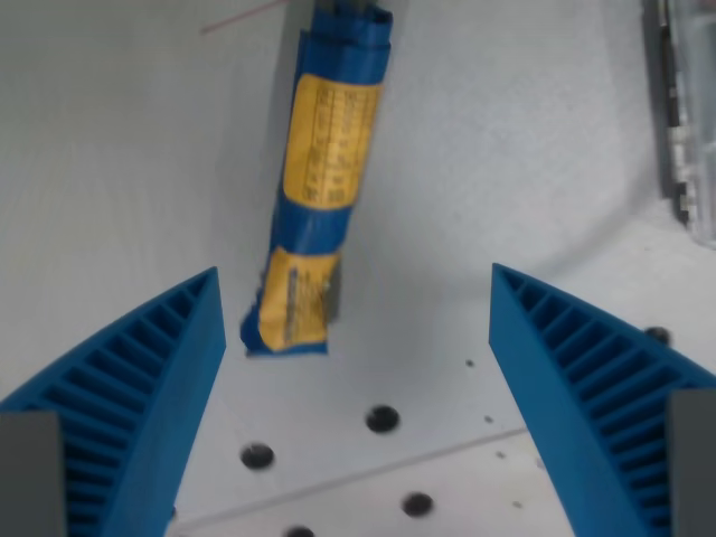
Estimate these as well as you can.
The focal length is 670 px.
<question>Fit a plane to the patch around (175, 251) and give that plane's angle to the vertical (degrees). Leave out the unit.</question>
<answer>90</answer>
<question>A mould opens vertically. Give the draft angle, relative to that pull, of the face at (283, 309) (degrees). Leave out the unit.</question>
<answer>78</answer>
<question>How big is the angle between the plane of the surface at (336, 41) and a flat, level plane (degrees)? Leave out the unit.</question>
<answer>36</answer>
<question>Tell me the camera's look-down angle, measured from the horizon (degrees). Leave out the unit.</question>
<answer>65</answer>
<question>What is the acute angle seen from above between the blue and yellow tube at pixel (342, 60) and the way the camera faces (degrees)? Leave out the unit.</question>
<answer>15</answer>
